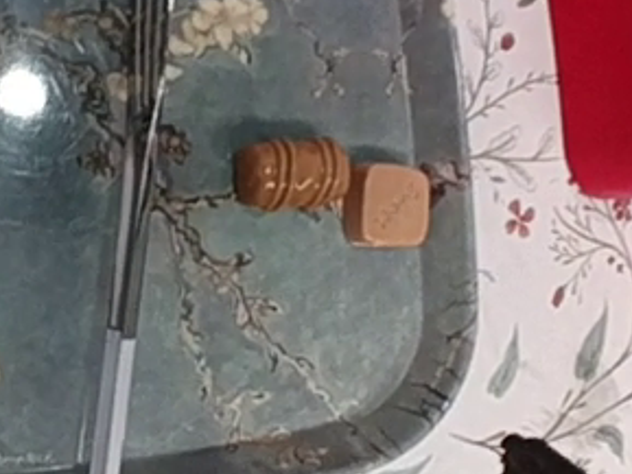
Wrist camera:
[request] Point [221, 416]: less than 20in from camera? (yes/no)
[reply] yes
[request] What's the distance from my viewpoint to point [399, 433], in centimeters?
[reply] 22.9cm
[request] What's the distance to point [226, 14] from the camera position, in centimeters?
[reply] 21.1cm
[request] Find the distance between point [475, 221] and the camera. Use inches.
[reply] 10.2in
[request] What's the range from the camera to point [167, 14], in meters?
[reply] 0.203m
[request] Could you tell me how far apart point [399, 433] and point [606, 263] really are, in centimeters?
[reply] 11.9cm
